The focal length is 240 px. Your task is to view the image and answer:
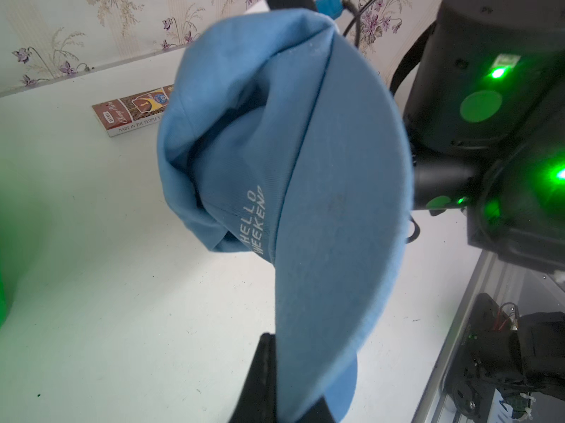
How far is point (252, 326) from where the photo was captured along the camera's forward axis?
0.32 meters

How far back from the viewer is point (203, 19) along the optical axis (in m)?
0.50

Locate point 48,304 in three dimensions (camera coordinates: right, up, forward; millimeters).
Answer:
(-260, -97, 266)

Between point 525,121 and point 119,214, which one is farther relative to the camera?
point 119,214

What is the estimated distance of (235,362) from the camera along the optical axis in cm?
29.8

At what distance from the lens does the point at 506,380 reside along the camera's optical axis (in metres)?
0.34

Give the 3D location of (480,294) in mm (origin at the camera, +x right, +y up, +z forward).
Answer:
(376, -147, 450)

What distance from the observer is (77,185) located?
321 millimetres

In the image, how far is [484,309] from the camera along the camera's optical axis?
0.44 metres

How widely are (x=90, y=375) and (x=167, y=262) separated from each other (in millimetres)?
128

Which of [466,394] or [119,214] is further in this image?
[466,394]

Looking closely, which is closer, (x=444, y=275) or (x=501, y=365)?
(x=501, y=365)

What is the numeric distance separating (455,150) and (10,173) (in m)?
0.48

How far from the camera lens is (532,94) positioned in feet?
0.33

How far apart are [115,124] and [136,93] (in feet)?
0.28

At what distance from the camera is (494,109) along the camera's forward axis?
0.11 m

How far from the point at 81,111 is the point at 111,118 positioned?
0.05 metres
